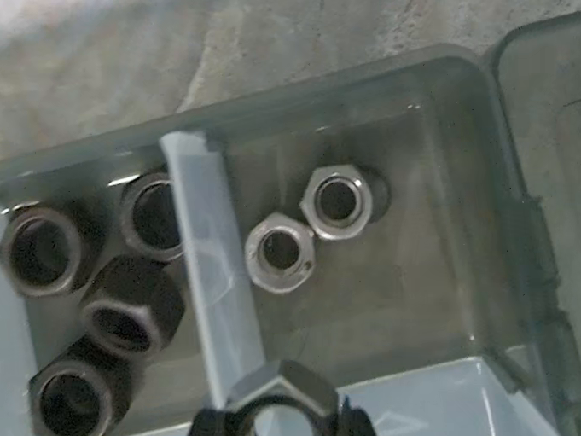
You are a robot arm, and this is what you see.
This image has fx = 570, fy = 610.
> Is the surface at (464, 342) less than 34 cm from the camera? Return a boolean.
true
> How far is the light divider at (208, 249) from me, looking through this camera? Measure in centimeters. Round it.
Estimated at 13 cm.
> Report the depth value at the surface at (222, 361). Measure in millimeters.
That's 122 mm.
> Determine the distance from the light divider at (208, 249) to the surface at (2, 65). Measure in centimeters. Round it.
9 cm or so.
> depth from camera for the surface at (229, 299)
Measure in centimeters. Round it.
14 cm or so.
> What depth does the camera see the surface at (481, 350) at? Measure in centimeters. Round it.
It's about 17 cm away.
